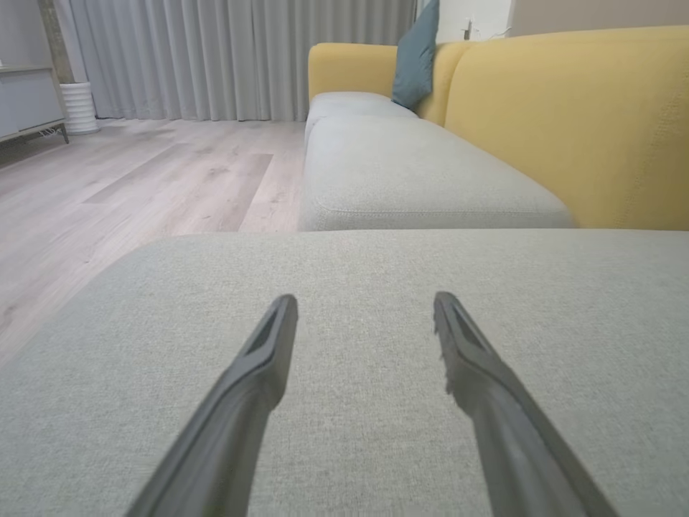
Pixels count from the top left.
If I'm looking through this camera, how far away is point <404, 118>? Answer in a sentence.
I'd estimate 149.3 cm.

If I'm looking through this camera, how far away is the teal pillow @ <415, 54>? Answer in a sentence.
I'd estimate 177.1 cm.

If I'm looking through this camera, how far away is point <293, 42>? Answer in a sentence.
I'd estimate 332.4 cm.

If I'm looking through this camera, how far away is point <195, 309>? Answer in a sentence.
I'd estimate 32.7 cm.

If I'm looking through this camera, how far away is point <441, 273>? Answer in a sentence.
I'd estimate 37.0 cm.

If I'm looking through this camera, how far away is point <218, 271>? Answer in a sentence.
I'd estimate 38.9 cm.

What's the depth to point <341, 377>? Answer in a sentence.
It's about 25.1 cm away.

